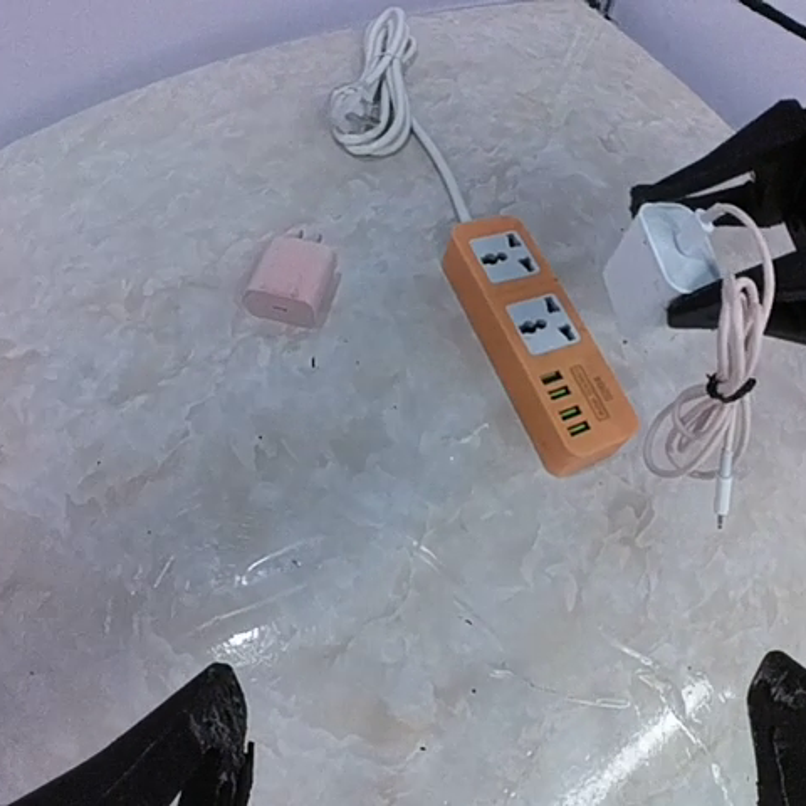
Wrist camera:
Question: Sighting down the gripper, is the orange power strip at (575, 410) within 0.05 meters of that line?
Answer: No

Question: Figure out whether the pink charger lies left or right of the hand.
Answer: Easy: left.

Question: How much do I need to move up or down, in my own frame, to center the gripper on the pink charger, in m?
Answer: Looks like 0.008 meters up.

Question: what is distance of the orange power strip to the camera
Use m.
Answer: That's 0.311 meters.

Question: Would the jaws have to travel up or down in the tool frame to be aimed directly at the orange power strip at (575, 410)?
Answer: Go down.

